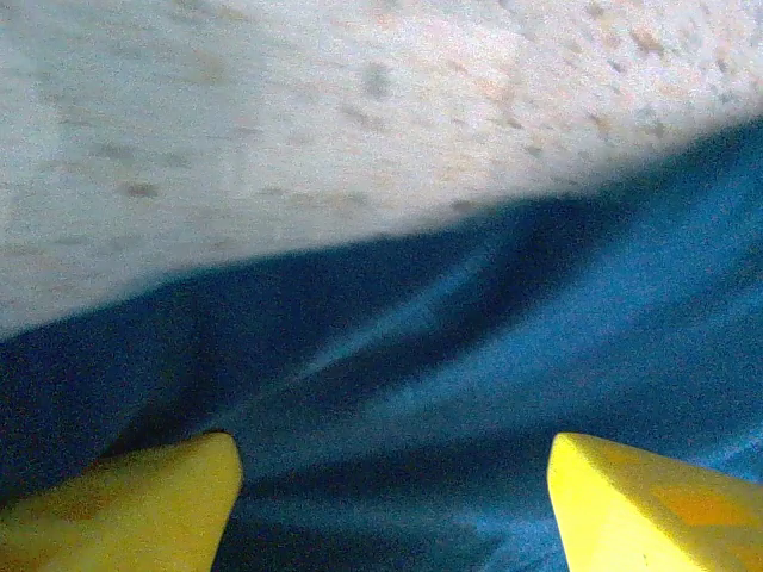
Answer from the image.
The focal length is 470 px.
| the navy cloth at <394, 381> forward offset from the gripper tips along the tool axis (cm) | 2 |
